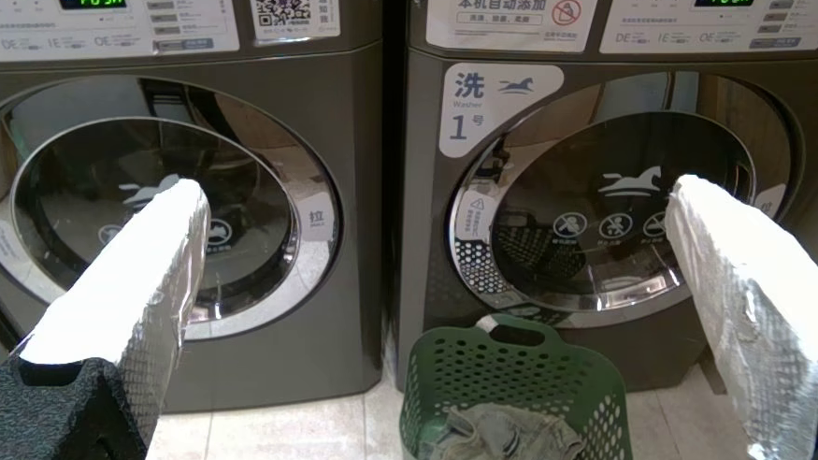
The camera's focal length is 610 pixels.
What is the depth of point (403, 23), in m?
0.788
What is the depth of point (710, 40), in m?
0.724
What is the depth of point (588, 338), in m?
1.147
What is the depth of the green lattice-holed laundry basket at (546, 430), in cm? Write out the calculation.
Physical size ≈ 39.7 cm
Edge pixels: (402, 410), (630, 443)
Apparent size = √((630 - 402)² + (443 - 410)²) = 230 px
Distance from the camera = focal length × physical size / apparent size = 610 × 39.7 / 230 = 105.3 cm
